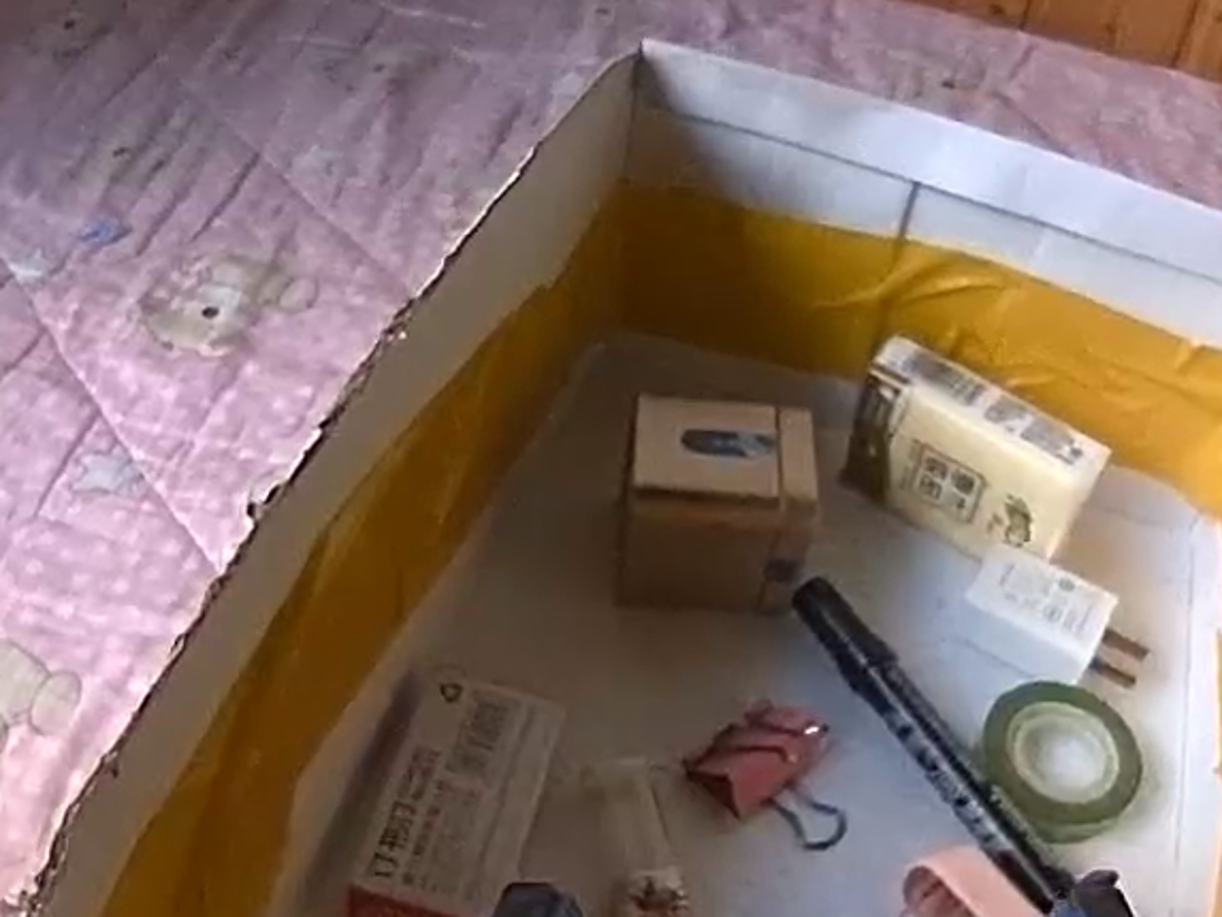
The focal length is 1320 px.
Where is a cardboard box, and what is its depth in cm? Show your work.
Pixel: (717, 508)
Endpoints: (714, 607), (723, 400)
Span in the image = √((723 − 714)² + (607 − 400)²) = 207 px
Real span ≈ 5.8 cm
Depth = focal length × real span / span in the image = 1320 × 5.8 / 207 = 37.0 cm
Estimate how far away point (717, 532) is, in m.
0.354
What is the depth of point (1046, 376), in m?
0.409
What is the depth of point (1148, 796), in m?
0.368
